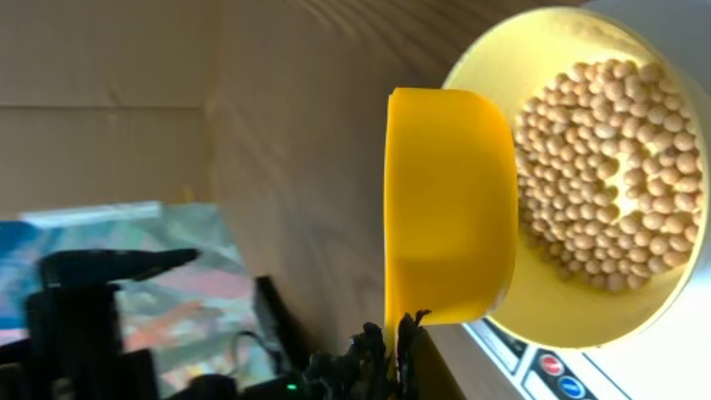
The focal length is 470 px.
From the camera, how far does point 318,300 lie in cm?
54.8

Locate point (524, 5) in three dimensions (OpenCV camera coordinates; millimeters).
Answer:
(96, -111, 259)

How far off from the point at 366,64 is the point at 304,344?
0.37 m

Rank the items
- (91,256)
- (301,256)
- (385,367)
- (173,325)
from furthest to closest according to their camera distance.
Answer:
(173,325) > (301,256) > (91,256) > (385,367)

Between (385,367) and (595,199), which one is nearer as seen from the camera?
(385,367)

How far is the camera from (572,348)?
0.500ft

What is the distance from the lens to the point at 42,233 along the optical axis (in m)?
0.90

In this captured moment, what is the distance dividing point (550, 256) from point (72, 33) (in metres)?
0.82

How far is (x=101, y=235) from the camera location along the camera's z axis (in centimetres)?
95.7

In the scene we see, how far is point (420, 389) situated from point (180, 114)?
0.91 m

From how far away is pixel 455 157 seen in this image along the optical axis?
0.11 metres

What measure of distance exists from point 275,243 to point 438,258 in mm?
574

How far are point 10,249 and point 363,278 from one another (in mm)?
778

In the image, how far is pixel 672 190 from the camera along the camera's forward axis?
0.513 feet

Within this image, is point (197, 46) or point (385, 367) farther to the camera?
point (197, 46)

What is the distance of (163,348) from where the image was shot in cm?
114.7

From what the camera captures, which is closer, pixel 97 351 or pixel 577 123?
pixel 577 123

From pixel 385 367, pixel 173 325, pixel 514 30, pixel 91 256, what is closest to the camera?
pixel 385 367

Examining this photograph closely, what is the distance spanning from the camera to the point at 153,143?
0.90 metres

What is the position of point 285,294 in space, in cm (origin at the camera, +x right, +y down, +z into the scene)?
(-9.4, 12.9, 64.6)

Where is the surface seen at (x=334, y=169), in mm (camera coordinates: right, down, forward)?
(-21, -32, 484)

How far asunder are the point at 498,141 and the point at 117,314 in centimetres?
28.8

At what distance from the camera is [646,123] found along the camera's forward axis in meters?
0.16
